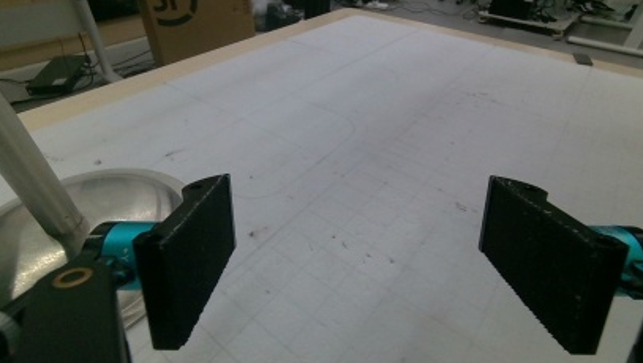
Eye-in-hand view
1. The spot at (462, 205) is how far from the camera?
0.247 m
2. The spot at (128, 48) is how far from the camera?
2.028 m
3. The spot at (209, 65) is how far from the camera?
0.440 m
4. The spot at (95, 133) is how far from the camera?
0.310 m
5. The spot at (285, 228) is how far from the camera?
0.227 m
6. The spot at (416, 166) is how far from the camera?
0.282 m
